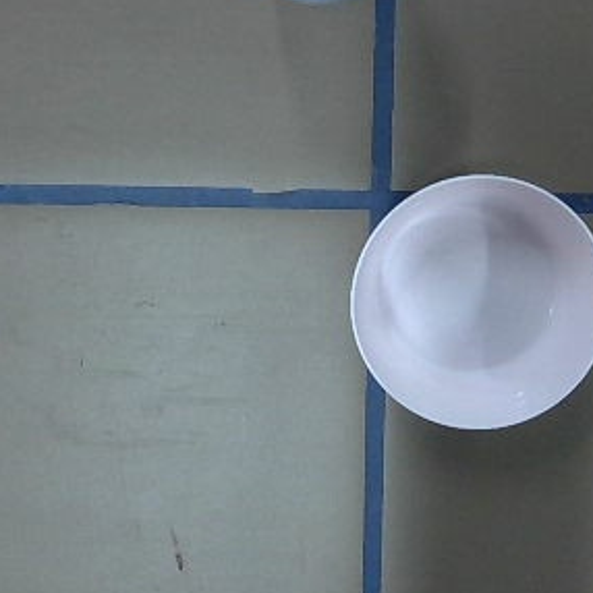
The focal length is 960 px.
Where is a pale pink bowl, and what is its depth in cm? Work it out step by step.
Location: (479, 301)
Opposite edges: (482, 175), (482, 430)
Apparent span = 430 - 175 = 255 px
True span ≈ 12.0 cm
Depth = focal length * true span / apparent span = 960 * 12.0 / 255 = 45.2 cm
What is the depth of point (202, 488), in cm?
50.4
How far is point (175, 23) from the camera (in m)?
0.47
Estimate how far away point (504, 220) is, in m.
0.47
